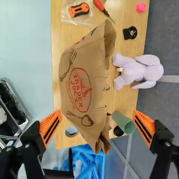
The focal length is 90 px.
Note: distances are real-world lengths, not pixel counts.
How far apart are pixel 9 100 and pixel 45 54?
0.62 meters

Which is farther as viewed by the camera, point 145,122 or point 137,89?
point 137,89

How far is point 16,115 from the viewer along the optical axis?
3.377ft

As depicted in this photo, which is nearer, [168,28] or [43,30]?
[168,28]

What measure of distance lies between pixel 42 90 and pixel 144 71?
43.67 inches

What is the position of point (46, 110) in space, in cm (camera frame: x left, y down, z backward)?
(54.9, 27.0, -120.0)

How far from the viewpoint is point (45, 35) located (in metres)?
1.07

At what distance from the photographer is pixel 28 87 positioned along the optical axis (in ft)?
3.63

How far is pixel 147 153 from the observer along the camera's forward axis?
62.6 centimetres

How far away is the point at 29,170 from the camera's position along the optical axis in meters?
0.08

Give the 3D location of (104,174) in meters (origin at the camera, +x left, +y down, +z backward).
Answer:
(-0.243, 1.421, -1.403)

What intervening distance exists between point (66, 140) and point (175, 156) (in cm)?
60.6

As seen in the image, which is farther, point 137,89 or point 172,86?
point 137,89

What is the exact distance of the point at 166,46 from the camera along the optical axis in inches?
19.77

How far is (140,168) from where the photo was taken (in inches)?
27.22

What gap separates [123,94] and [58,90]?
17.14 inches

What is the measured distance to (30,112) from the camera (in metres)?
1.16
